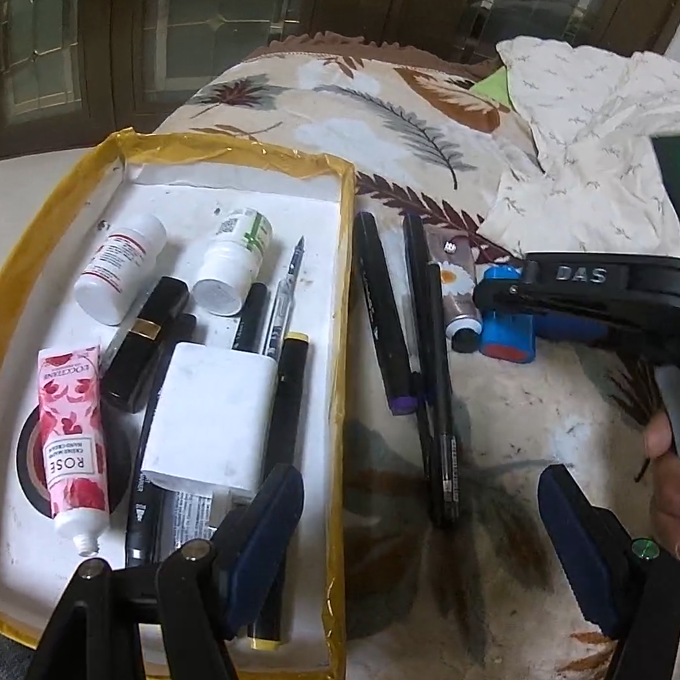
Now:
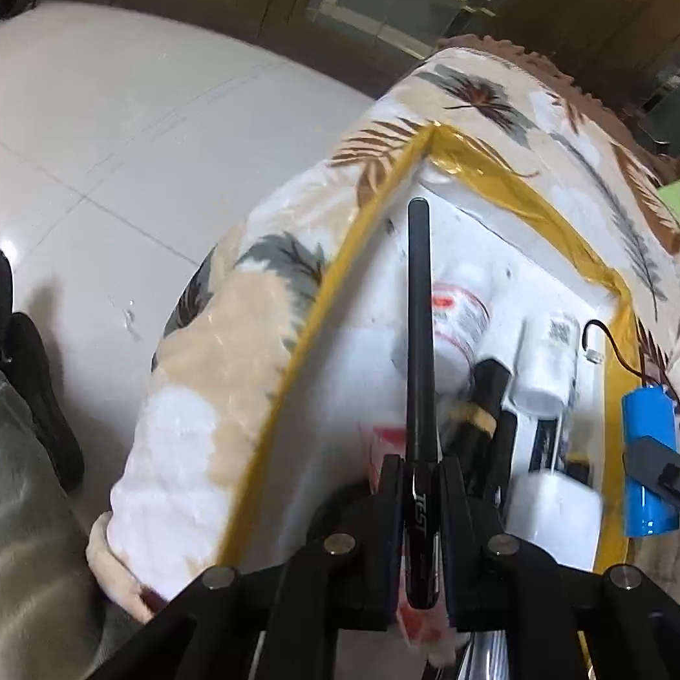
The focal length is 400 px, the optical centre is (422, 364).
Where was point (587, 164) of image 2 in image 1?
[361, 96]
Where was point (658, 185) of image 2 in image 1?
[469, 84]
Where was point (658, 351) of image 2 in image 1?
[465, 215]
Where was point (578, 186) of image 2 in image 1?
[339, 115]
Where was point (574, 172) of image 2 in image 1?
[336, 106]
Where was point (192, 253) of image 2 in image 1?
hidden
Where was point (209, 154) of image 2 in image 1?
hidden
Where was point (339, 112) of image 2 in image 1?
hidden
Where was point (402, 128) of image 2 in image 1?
hidden
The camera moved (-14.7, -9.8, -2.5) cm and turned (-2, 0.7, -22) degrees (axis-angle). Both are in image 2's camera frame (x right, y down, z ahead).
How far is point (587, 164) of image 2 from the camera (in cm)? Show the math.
In image 1: (361, 96)
Lens distortion: too large to triangulate
Estimated depth ≈ 40.4 cm
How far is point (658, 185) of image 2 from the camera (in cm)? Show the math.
In image 1: (469, 84)
Lens distortion: too large to triangulate
Estimated depth ≈ 50.3 cm
